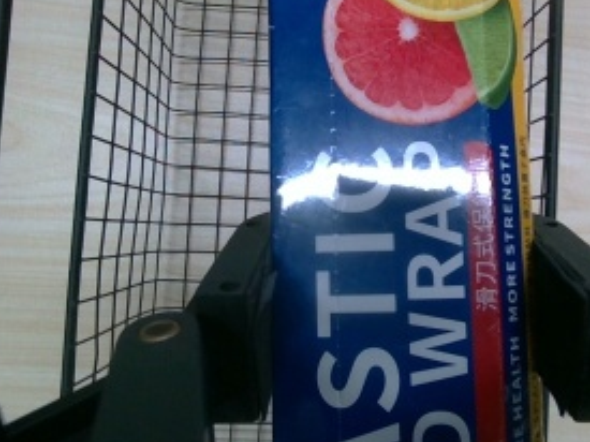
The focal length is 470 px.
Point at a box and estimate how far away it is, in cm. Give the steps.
Pixel: (400, 164)
Opposite edges: (273, 217), (529, 215)
Apparent span = sqrt((529 - 273)^2 + (217 - 215)^2) = 256 px
Physical span ≈ 4.2 cm
Depth = focal length * physical span / apparent span = 470 * 4.2 / 256 = 7.7 cm
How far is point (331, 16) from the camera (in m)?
0.08
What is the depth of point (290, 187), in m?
0.08
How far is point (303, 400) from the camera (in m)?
0.07
